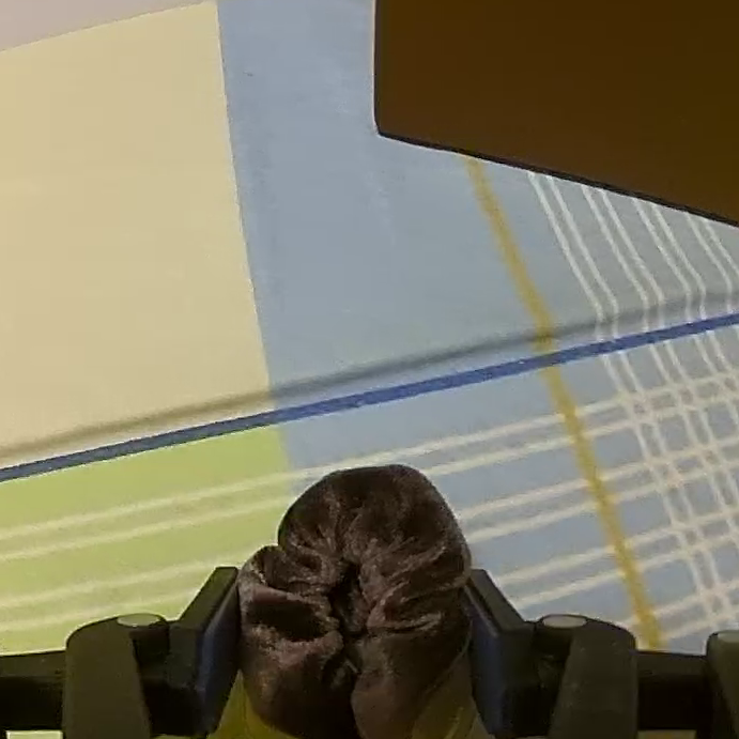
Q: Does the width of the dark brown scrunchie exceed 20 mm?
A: yes
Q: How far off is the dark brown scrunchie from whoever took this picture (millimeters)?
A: 133 mm
